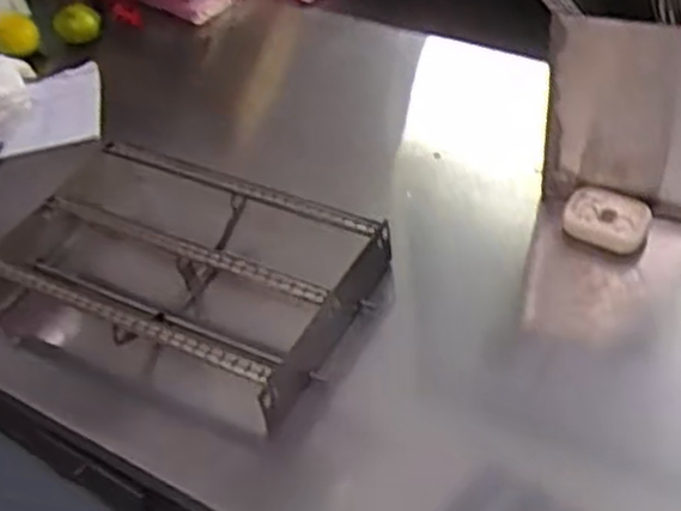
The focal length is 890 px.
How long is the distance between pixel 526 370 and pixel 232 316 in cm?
48.7

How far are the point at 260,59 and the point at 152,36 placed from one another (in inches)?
6.70

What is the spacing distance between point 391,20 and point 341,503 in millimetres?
667

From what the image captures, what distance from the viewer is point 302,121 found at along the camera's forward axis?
1.141 meters

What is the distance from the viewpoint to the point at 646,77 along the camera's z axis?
74.6cm

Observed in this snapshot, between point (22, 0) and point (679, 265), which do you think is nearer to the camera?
point (679, 265)

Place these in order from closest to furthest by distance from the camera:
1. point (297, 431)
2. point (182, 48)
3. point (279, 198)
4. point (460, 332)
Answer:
point (297, 431) → point (279, 198) → point (460, 332) → point (182, 48)

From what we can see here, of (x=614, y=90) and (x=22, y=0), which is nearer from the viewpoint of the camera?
(x=614, y=90)

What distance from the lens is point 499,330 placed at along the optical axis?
1.072 m

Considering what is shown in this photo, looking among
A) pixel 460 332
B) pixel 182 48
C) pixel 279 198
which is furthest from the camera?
pixel 182 48

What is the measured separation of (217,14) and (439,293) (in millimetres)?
468

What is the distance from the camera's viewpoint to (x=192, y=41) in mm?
1182

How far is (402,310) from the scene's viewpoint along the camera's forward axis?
1068 mm

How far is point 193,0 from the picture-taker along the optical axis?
3.797 feet

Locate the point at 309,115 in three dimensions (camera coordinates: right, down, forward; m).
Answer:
(-0.040, -0.180, 1.152)

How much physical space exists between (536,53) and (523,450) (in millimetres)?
953

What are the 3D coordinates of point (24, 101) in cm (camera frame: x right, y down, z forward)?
(-36.8, -18.0, 105.4)

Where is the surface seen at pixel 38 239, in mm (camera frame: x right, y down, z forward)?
(-291, -15, 871)

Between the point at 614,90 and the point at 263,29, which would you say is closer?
the point at 614,90

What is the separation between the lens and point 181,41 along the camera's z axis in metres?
1.200

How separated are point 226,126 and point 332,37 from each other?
0.184 metres

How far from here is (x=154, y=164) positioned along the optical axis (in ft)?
2.914

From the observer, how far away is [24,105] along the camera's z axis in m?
1.053
